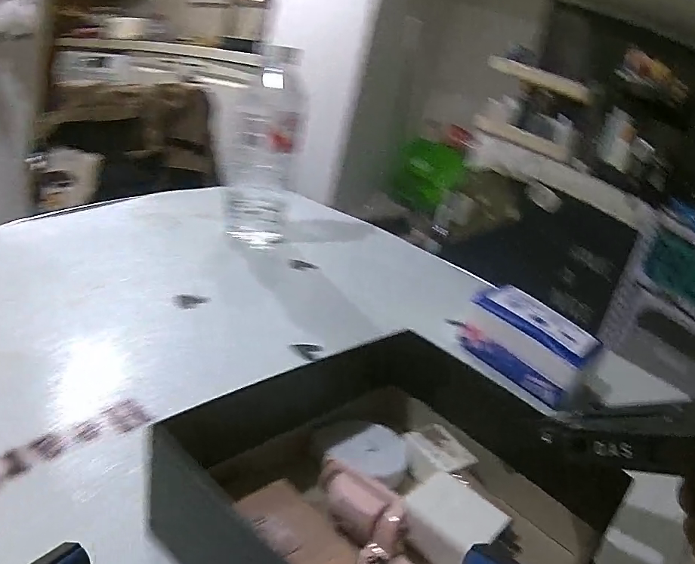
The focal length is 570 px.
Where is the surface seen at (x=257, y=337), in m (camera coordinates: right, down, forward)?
(-0.069, 0.042, 0.433)

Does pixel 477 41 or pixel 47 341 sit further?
pixel 477 41

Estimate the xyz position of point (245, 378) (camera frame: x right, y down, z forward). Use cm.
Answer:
(-6.9, 6.6, 37.9)

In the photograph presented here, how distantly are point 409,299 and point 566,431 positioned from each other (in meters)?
0.32

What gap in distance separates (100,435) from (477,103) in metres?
2.02

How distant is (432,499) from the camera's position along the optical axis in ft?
0.90

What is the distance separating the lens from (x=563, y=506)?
29.7 cm

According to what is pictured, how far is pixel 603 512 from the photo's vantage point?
0.909ft

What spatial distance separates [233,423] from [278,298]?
0.827ft

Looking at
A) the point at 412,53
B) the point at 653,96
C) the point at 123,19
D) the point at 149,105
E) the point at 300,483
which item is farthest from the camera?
the point at 123,19

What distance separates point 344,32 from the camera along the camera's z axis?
1748 millimetres

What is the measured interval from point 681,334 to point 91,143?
1.50 meters

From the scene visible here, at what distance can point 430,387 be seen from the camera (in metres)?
0.35

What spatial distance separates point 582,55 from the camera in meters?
1.70

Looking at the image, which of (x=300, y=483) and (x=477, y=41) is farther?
(x=477, y=41)

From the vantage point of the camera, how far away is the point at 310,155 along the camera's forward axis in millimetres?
1932

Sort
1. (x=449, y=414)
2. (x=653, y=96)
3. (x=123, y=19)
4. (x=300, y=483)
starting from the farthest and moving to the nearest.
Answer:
(x=123, y=19)
(x=653, y=96)
(x=449, y=414)
(x=300, y=483)

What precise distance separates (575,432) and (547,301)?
1.45 metres

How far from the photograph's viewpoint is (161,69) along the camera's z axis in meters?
2.27

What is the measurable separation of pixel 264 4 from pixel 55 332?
2319mm

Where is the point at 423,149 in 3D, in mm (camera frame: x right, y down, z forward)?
(288, -503, 2080)

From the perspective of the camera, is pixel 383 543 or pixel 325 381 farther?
pixel 325 381

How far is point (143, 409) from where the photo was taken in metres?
0.32
